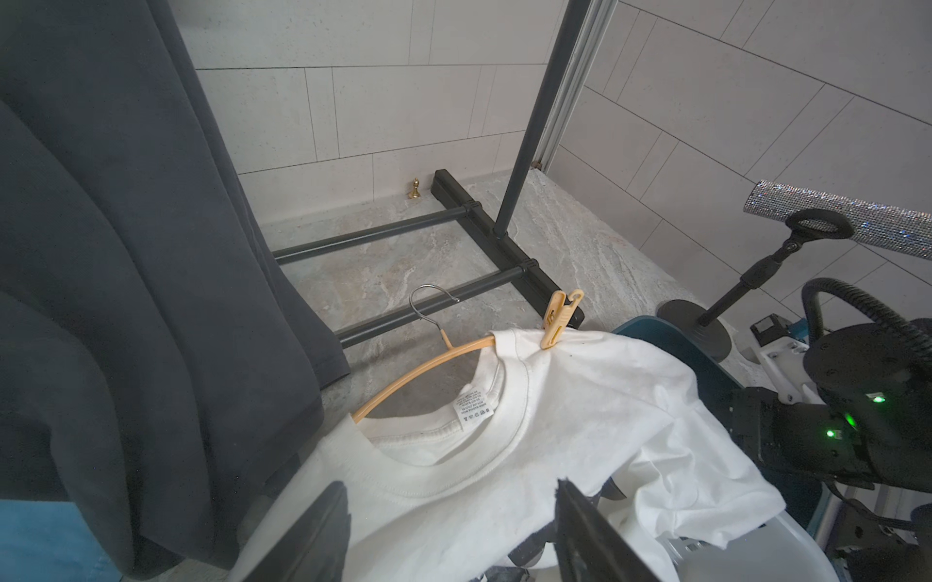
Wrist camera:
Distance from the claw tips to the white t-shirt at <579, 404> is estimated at 22cm.
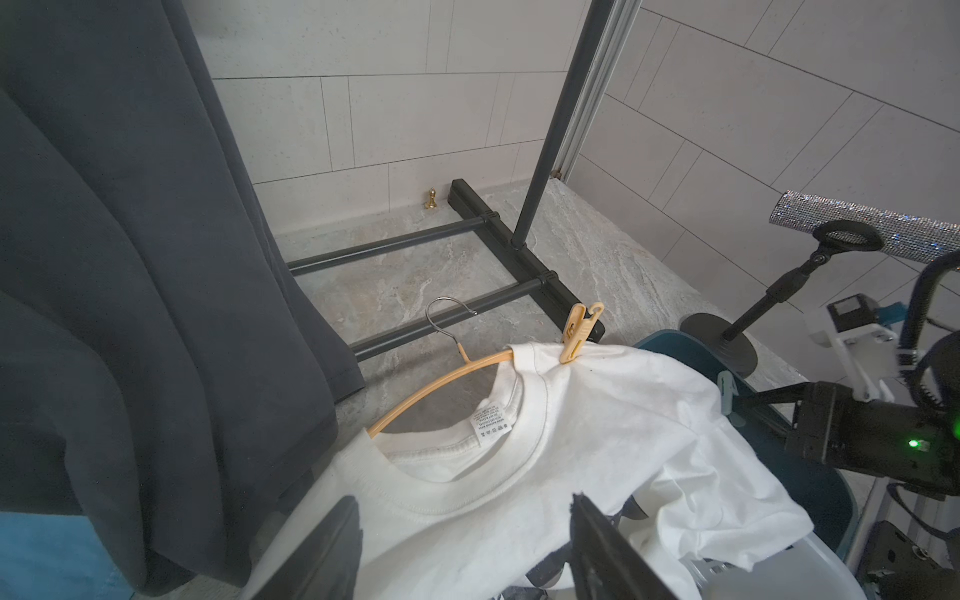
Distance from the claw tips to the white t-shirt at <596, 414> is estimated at 22cm.
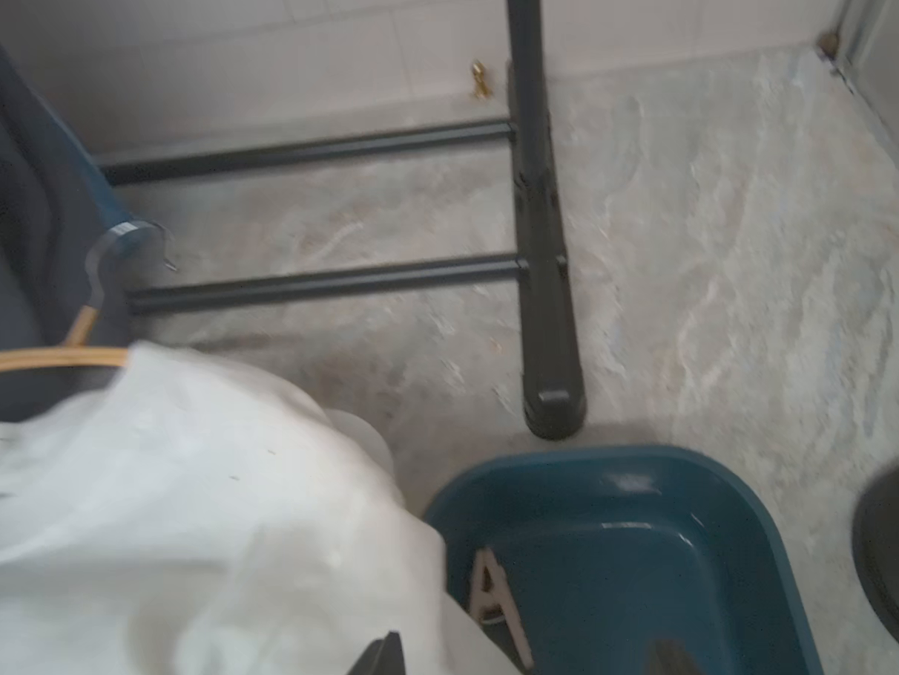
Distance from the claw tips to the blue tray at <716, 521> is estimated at 19cm.
